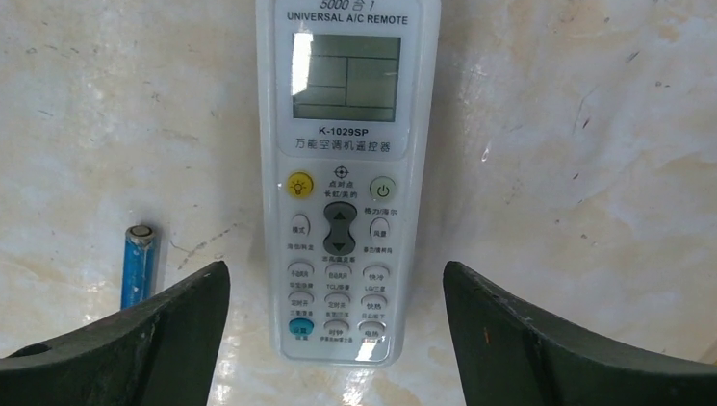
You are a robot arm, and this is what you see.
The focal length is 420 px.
<question>Need the closer of the spot at (188,398) and the blue battery located at (139,267) to the camera.</question>
<answer>spot at (188,398)</answer>
<question>the depth at the remote control located at (347,170) (millimetres)? No need to be exact. Just the number.</question>
<answer>124</answer>
<question>What's the camera depth reading for the spot at (568,3) (millimetres)? No need to be exact. Just the number.</question>
<answer>129</answer>
<question>what depth is the spot at (697,212) at
Answer in millimetres. No need to be exact. Just the number.</question>
<answer>154</answer>
<question>Depth-wise, which is further back, the spot at (638,254) or the spot at (284,229)?</question>
<answer>spot at (638,254)</answer>
